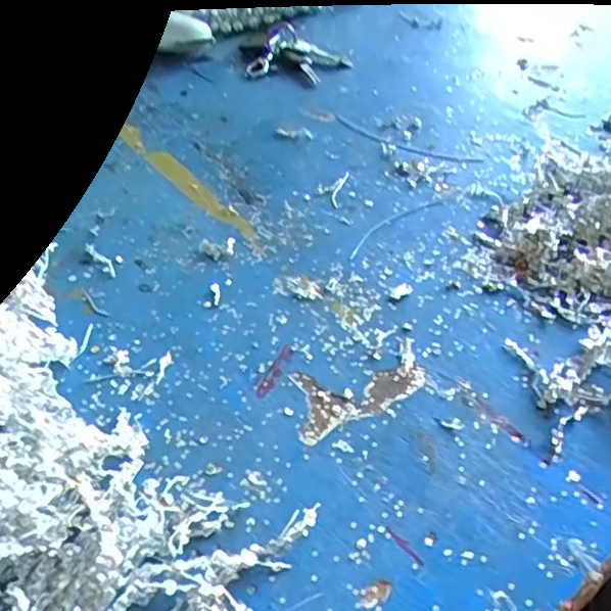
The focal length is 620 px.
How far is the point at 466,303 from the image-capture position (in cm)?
42.8

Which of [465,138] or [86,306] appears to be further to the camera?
[465,138]

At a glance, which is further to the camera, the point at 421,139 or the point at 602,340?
the point at 421,139

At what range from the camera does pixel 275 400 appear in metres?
0.383

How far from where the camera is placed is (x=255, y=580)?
312 millimetres

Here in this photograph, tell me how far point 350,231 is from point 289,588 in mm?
267

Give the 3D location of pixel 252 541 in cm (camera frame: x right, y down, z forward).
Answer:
(-2.8, 12.3, 32.7)

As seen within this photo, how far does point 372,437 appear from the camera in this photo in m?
0.362

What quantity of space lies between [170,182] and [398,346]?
259 millimetres

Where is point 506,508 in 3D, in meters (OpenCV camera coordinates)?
(0.106, 0.107, 0.329)

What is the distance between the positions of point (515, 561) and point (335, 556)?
0.293ft

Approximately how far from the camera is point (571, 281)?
0.425 m

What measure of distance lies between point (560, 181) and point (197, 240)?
28.7 centimetres

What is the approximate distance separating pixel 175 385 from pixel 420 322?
6.53 inches

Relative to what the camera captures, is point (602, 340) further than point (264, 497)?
Yes

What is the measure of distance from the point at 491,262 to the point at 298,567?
0.831 ft

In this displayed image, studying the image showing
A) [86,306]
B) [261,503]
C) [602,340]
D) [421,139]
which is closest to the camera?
[261,503]

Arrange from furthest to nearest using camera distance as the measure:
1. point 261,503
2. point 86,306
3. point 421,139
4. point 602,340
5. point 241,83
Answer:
point 241,83
point 421,139
point 86,306
point 602,340
point 261,503

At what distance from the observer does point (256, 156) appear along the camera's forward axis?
561mm

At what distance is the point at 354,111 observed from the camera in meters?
0.596

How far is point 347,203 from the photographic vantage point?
1.660 ft

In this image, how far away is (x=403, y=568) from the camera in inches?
12.25

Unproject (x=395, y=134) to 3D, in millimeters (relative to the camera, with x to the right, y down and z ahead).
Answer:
(83, -157, 571)
